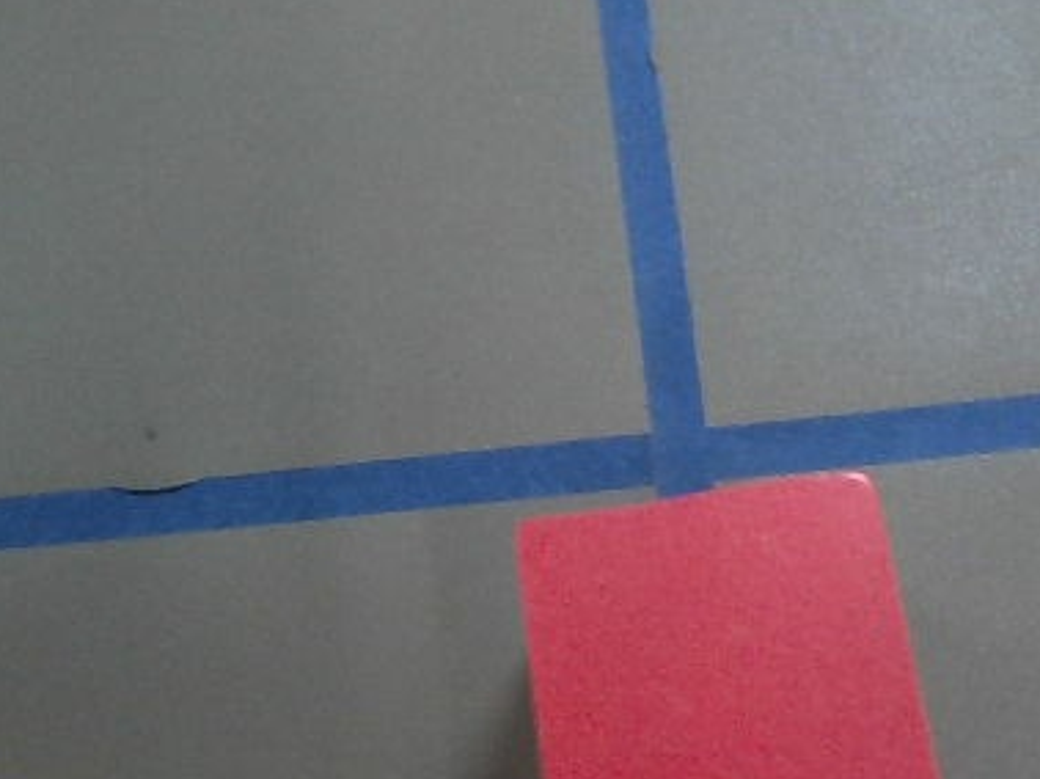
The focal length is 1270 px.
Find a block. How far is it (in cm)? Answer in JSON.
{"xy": [719, 642], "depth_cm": 17.0}
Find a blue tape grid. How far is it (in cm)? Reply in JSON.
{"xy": [683, 450], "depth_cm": 22.9}
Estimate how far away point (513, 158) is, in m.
0.246
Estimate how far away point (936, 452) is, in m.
0.225
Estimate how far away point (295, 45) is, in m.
0.257
